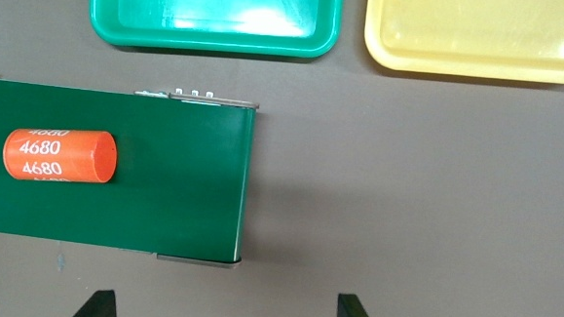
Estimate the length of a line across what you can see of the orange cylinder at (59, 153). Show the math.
Real size ≈ 4.4 cm
Endpoints: (59, 180), (60, 129)
Size in pixels = √((60 - 59)² + (180 - 129)²) = 51 px
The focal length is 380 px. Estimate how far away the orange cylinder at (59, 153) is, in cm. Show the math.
Distance from the camera = focal length · real size / size in pixels = 380 · 4.4 / 51 = 32.8 cm
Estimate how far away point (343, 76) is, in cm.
40.1
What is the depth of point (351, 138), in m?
0.410
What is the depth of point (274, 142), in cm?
41.5
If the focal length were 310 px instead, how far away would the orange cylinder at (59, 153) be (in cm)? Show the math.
Distance from the camera = focal length · real size / size in pixels = 310 · 4.4 / 51 = 26.7 cm
